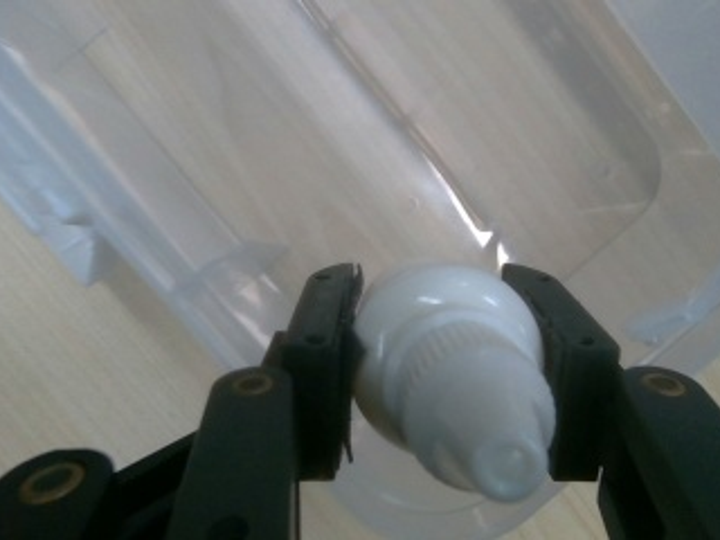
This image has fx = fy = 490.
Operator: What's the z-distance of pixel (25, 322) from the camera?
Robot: Around 0.220 metres.
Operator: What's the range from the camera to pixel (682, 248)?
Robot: Around 0.225 metres.
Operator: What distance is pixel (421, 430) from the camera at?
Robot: Around 0.066 metres.
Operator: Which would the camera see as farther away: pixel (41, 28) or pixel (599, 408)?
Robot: Pixel (41, 28).
